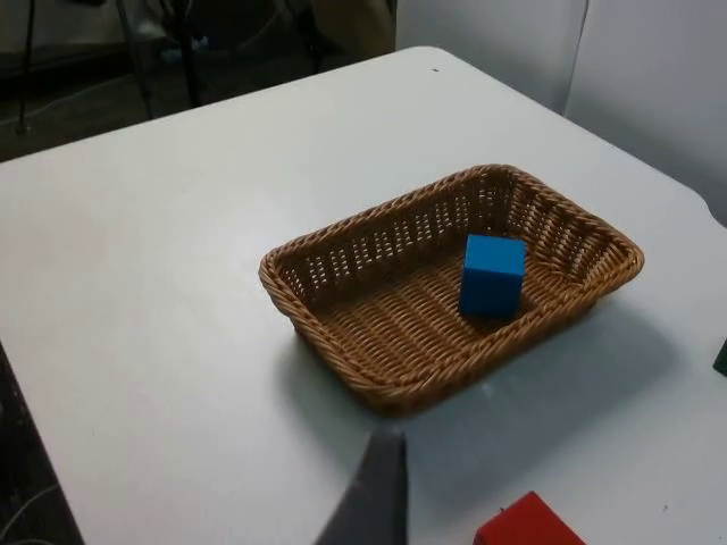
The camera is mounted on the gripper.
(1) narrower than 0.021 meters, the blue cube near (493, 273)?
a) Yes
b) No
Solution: b) No
